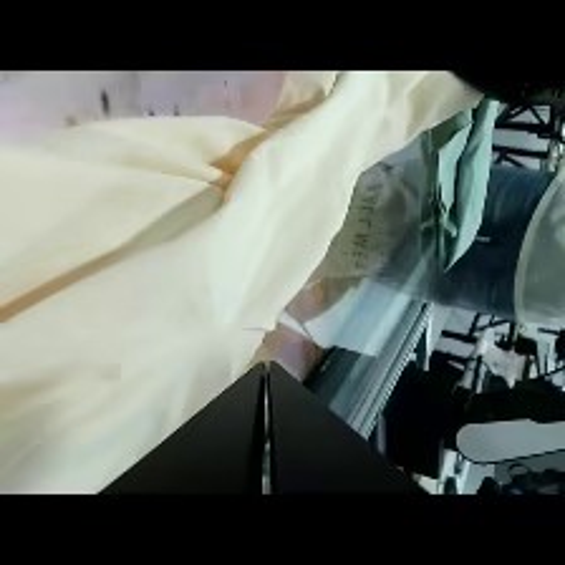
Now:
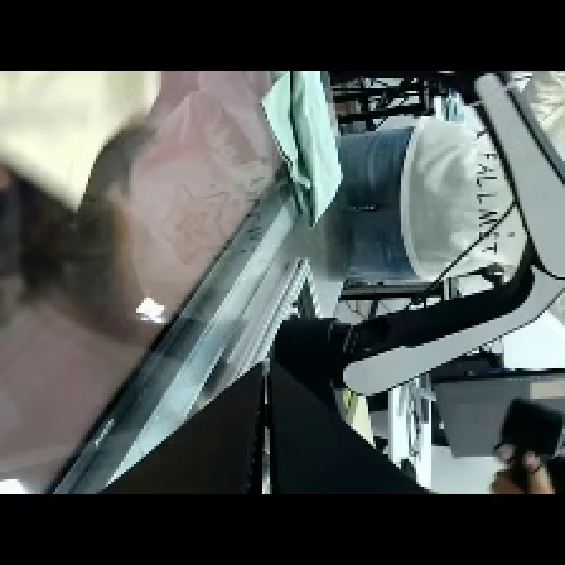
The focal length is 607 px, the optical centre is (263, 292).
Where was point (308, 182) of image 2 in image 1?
[455, 230]
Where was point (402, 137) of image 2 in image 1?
[540, 181]
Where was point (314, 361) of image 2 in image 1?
[427, 422]
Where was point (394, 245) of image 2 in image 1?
[502, 288]
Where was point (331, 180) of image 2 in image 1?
[474, 228]
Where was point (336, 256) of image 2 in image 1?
[449, 292]
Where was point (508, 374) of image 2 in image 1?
out of view
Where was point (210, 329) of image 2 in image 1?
[346, 378]
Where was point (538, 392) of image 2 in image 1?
out of view
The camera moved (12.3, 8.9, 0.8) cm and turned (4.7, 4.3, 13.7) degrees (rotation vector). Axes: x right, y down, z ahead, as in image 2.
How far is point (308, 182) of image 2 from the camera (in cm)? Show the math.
Same point in image 1: (455, 230)
Lens distortion: small
With the camera's turn undone = (455, 230) rotated by (-4.7, -4.3, -13.7) degrees = (391, 243)
Parallax in x = 391 - 308 = 83 px
Pixels from centre = 391 - 263 = 128 px
Depth = (focal length × move right - pixels from centre × move ahead) / parallax = (607 × 12.3 - 128 × 0.8) / 83 = (7466.1 - 102.4) / 83 = 7363.7 / 83 = 88.7 cm
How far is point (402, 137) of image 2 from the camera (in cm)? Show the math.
Same point in image 1: (540, 181)
Lens distortion: small
With the camera's turn undone = (540, 181) rotated by (-4.7, -4.3, -13.7) degrees = (457, 180)
Parallax in x = 457 - 402 = 55 px
Pixels from centre = 457 - 263 = 194 px
Depth = (focal length × move right - pixels from centre × move ahead) / parallax = (607 × 12.3 - 194 × 0.8) / 55 = (7466.1 - 155.2) / 55 = 7310.9 / 55 = 132.9 cm
